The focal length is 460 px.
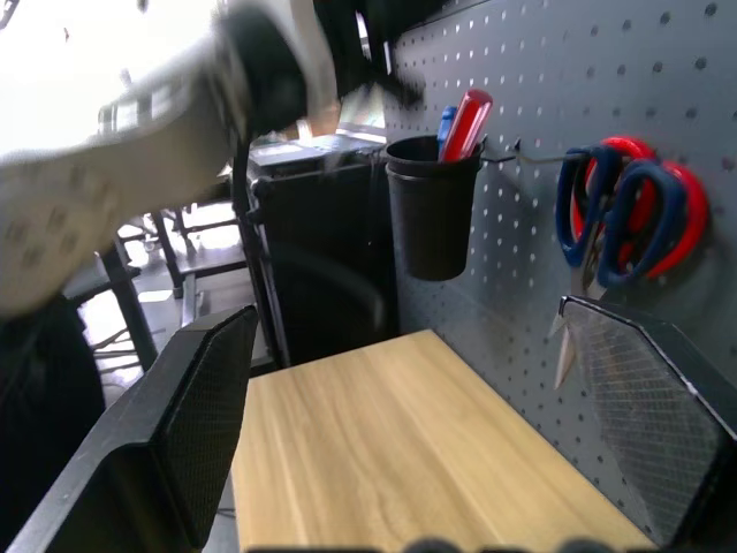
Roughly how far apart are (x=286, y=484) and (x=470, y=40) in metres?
0.438

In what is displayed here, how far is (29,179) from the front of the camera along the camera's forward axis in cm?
15.2

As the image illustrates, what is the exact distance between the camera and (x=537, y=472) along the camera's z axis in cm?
39.1

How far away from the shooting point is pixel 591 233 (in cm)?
29.6

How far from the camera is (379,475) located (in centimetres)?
40.9

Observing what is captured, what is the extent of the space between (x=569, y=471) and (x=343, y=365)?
28.0 centimetres

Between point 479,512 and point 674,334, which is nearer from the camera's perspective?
point 674,334

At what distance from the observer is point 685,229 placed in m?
0.246

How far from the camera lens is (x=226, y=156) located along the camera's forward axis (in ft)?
0.662

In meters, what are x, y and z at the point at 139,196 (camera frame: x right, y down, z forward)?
(-0.090, -0.032, 0.180)

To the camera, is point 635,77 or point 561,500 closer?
point 635,77

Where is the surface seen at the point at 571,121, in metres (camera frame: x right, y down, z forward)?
(0.147, -0.110, 0.320)

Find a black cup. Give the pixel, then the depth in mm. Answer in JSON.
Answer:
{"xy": [432, 205], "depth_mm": 375}

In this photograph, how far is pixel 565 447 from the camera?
1.295ft

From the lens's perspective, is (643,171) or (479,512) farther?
(479,512)

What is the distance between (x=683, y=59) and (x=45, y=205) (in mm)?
308

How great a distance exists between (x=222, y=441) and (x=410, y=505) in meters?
0.344

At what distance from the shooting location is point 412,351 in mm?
589
